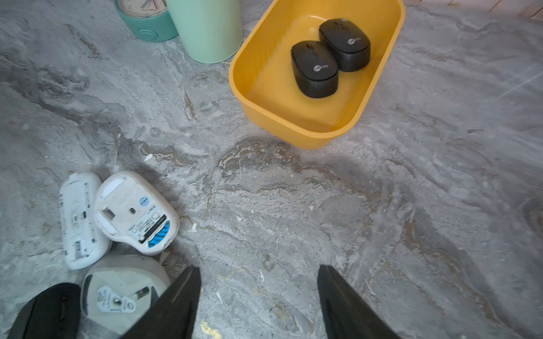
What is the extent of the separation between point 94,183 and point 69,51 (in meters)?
0.268

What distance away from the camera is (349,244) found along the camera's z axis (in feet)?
0.768

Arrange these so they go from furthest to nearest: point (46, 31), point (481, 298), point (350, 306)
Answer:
1. point (46, 31)
2. point (481, 298)
3. point (350, 306)

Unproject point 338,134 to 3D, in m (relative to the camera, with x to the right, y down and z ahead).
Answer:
(0.084, -0.033, 0.204)

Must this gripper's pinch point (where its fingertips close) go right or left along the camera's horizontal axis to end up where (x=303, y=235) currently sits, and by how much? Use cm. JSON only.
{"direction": "right", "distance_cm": 5.3}

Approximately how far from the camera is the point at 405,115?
0.920ft

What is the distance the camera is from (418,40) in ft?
1.043

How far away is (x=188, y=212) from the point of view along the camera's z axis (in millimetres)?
252

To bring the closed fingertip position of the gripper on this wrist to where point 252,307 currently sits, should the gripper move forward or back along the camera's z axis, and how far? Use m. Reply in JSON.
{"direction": "forward", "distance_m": 0.124}

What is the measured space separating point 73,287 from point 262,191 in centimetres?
24.1

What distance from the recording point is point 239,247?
0.779 feet

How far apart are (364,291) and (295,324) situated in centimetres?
8.7

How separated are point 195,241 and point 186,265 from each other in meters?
0.028

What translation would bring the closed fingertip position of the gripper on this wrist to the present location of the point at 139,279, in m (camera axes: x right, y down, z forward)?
(-0.123, 0.055, 0.095)

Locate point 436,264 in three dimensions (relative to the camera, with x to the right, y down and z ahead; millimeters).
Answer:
(209, 108, 225)

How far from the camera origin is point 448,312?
0.694ft

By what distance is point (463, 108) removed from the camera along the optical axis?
0.920ft

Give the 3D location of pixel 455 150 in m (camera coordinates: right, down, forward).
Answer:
(0.271, -0.022, 0.263)

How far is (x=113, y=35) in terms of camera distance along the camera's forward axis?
0.344 metres

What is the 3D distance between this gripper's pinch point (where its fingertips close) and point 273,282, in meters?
0.152

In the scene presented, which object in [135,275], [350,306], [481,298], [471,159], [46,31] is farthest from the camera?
[46,31]

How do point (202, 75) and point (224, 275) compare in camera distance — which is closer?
point (224, 275)

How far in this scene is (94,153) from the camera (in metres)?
0.280

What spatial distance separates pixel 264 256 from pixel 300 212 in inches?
2.67

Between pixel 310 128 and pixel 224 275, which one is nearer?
pixel 224 275

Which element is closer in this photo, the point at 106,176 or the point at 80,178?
the point at 80,178

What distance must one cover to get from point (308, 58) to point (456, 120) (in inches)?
9.09
